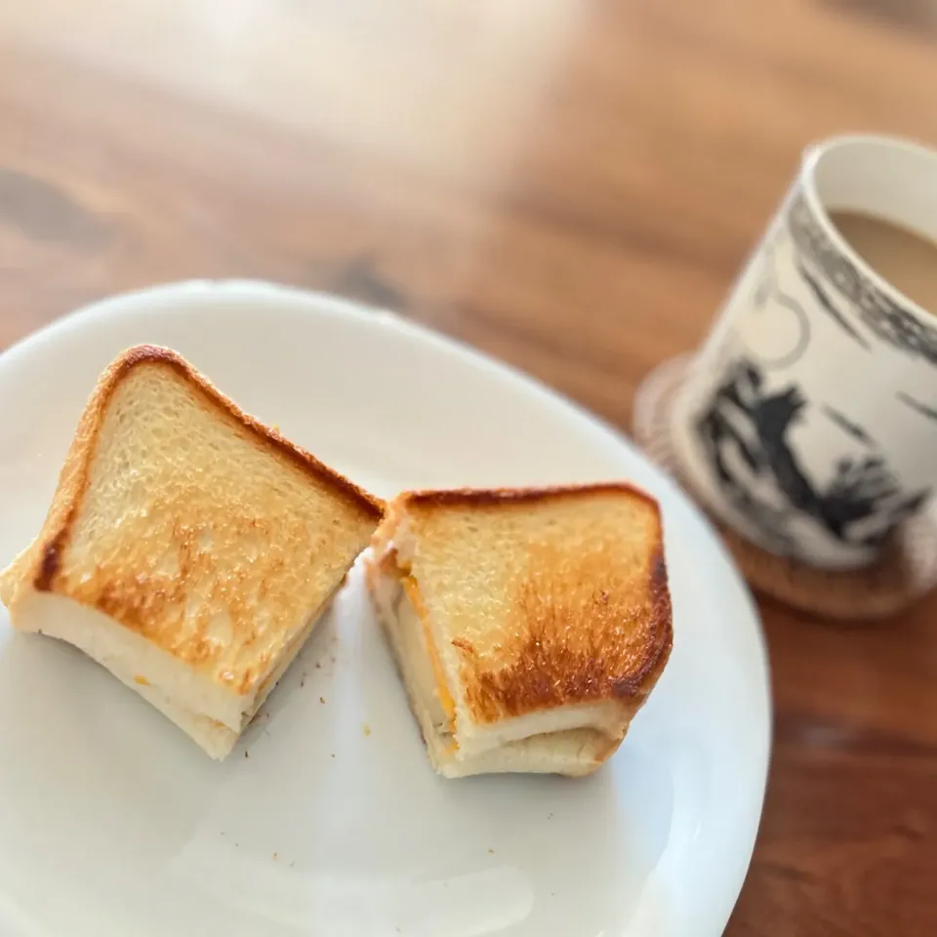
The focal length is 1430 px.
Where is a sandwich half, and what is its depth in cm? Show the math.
Position in the image: (523, 622)
Endpoints: (450, 493), (602, 762)
Apparent size = sqrt((602 - 450)^2 + (762 - 493)^2) = 309 px
Real size: about 7.3 cm
Depth = focal length * real size / apparent size = 1430 * 7.3 / 309 = 33.8 cm
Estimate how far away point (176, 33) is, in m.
0.474
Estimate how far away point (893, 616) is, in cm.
39.8
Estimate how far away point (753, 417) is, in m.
0.378
